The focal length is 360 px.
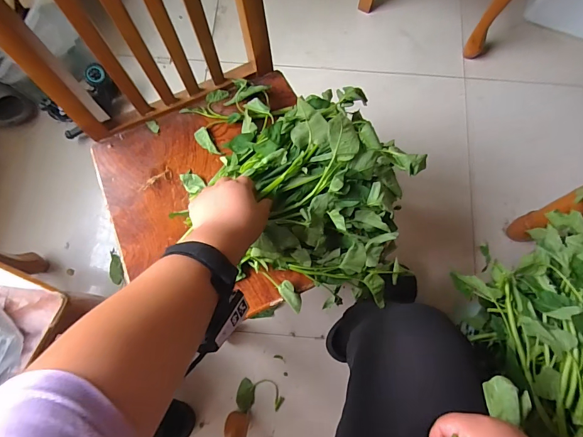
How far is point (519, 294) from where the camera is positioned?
64.2 centimetres

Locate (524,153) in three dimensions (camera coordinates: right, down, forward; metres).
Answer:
(0.677, -0.189, 1.056)

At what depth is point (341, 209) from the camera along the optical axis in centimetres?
53.6

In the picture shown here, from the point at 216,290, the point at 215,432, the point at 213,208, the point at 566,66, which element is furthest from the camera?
the point at 566,66

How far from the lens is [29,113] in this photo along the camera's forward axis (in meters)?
1.043

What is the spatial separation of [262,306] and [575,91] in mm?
1076

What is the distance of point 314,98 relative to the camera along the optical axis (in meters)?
0.606

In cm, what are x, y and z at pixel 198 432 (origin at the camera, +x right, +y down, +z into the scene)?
(-21.9, 50.6, 85.6)

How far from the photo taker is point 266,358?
0.913 metres

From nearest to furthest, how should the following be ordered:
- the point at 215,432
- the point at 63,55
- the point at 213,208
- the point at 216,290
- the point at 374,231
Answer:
the point at 216,290
the point at 213,208
the point at 374,231
the point at 215,432
the point at 63,55

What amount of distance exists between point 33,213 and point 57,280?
0.684ft

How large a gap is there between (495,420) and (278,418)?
652 mm

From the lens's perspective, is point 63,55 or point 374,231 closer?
point 374,231

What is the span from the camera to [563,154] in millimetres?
1048

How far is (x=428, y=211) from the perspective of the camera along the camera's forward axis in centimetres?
104.1

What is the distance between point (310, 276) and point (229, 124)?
28.8 cm

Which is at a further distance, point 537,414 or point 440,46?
point 440,46

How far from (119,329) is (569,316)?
2.094ft

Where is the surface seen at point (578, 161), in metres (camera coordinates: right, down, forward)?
(0.823, -0.163, 1.039)

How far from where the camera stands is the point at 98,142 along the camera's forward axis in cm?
60.4

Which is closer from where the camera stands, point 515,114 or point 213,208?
point 213,208

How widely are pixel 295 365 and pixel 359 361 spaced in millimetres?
447

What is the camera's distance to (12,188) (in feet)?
3.361
